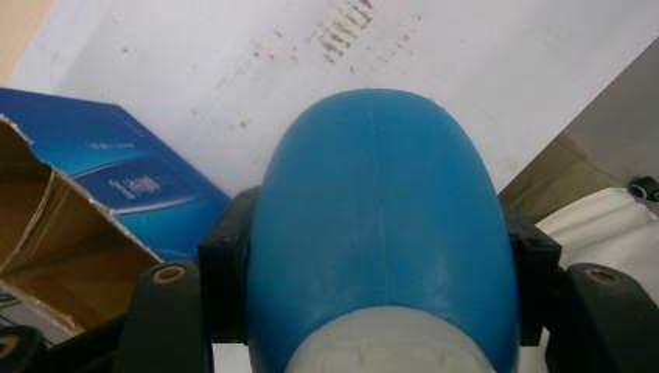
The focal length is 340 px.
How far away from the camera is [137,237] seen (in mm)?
236

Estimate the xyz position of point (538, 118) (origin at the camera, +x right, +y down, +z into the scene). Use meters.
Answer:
(0.226, -0.073, 0.358)

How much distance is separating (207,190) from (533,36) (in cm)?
38.4

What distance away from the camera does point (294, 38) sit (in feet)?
1.20

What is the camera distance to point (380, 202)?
7.2cm

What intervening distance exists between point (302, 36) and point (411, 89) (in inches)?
5.15

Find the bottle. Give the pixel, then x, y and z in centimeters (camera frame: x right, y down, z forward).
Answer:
[373,233], at (0.9, 1.0, 6.9)

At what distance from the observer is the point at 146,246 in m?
0.24

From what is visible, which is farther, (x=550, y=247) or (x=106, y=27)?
(x=106, y=27)

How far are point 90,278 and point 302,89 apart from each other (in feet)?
0.90

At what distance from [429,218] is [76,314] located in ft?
1.02

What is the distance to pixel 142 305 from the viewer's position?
0.202ft

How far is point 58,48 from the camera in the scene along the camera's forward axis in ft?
1.27

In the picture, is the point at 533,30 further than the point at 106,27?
No

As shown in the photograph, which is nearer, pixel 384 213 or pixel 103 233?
pixel 384 213

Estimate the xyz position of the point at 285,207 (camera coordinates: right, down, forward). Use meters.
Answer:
(-0.010, 0.005, 0.077)

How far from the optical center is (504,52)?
1.147ft

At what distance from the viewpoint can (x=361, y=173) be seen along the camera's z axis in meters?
0.08
